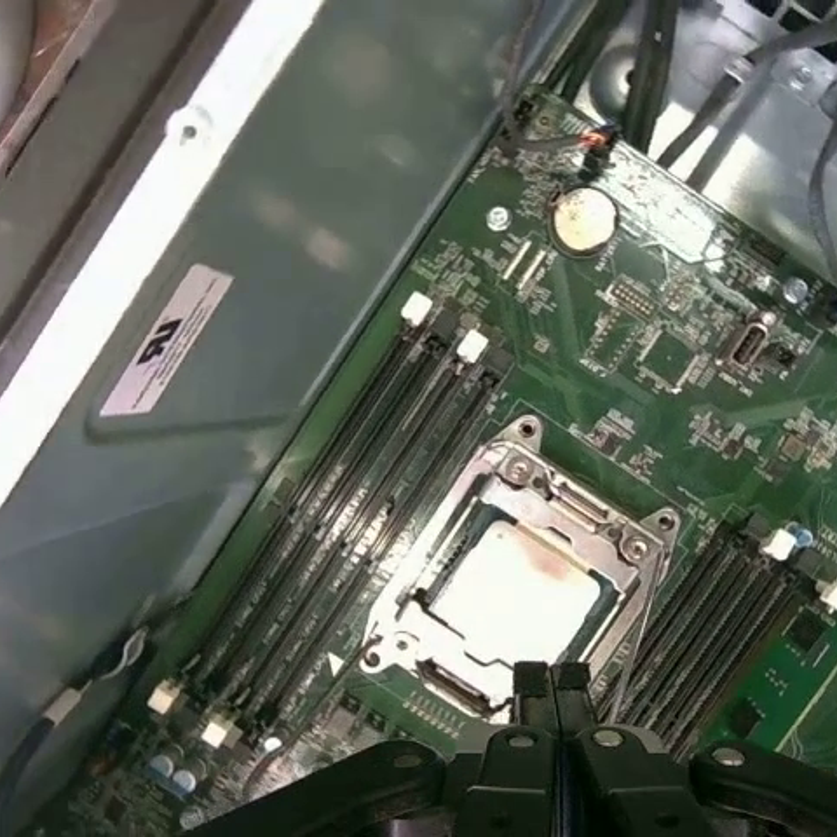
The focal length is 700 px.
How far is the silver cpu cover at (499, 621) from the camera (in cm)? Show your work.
Physical size ~ 8.3 cm
Edges: (448, 700), (587, 488)
Apparent size = sqrt((587 - 448)**2 + (700 - 488)**2) = 254 px
Depth = focal length * physical size / apparent size = 700 * 8.3 / 254 = 22.9 cm
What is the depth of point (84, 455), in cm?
11.6
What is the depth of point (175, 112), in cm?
7.8
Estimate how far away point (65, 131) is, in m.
0.08
